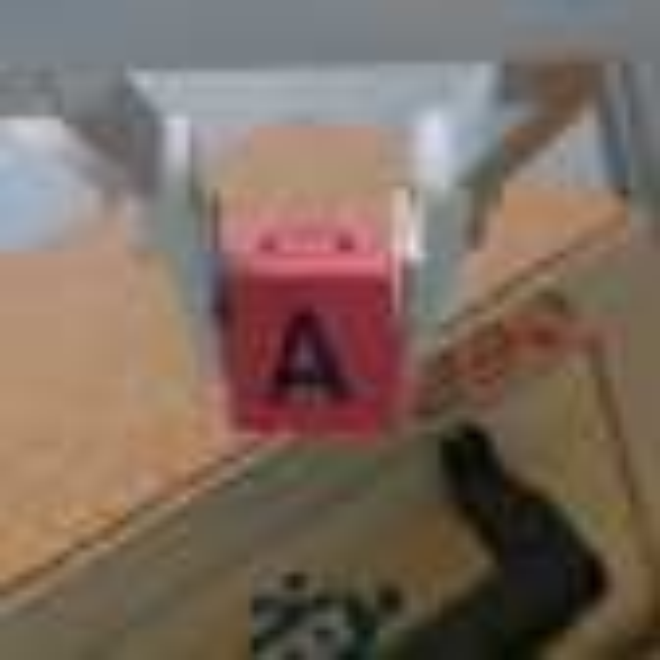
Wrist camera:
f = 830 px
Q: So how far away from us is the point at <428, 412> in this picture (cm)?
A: 31.4 centimeters, roughly.
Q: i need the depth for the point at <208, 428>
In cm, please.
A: The depth is 31.2 centimeters.
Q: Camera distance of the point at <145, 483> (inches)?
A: Its depth is about 11.7 inches.
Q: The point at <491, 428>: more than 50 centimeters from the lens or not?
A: no
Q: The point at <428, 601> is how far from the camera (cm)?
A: Roughly 34.7 centimeters.
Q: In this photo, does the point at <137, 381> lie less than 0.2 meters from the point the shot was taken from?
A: no
